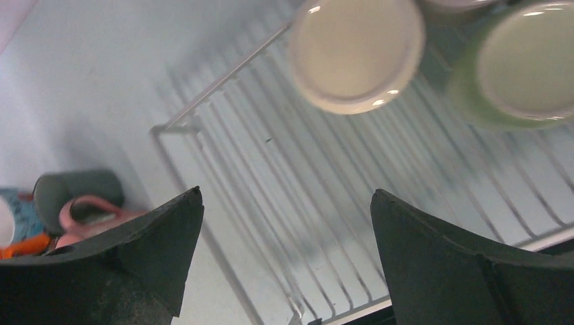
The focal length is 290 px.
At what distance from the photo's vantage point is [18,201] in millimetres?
450

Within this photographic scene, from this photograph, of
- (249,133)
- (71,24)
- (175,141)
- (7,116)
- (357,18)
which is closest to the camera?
(357,18)

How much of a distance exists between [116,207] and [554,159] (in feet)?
1.84

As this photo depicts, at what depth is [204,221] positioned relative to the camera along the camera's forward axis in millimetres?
440

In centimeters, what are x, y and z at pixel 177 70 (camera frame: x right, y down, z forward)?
(-16.6, -13.6, 42.9)

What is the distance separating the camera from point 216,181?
42.5 centimetres

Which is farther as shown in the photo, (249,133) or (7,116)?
(7,116)

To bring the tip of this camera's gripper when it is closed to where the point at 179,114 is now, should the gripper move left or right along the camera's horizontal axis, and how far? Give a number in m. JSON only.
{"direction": "left", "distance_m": 0.134}

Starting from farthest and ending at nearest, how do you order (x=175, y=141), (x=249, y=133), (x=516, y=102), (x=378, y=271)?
(x=175, y=141), (x=249, y=133), (x=378, y=271), (x=516, y=102)

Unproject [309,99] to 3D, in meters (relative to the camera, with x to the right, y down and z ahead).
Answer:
(0.016, -0.051, 0.235)

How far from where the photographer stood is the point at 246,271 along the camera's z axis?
1.392ft

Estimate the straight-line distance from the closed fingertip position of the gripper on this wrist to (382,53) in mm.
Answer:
131

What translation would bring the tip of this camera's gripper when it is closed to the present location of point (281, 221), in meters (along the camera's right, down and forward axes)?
(-0.009, 0.062, 0.246)

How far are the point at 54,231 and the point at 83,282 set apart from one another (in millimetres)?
486

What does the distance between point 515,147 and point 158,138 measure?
389mm

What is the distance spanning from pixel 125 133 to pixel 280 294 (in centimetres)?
35.4

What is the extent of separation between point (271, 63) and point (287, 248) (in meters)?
0.25

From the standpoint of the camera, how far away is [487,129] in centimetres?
30.2

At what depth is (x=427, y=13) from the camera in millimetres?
216

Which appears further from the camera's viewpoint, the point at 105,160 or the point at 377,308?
the point at 105,160

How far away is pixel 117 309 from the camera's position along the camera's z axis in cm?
7.5

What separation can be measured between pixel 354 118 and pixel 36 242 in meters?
0.59

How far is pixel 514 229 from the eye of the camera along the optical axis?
0.995ft

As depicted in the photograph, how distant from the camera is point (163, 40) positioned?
0.43 meters

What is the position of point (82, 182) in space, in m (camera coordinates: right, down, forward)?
(-0.310, 0.030, 0.432)

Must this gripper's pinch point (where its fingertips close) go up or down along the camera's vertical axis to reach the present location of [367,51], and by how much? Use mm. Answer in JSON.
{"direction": "up", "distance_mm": 98}

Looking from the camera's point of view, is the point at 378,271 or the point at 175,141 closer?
the point at 378,271
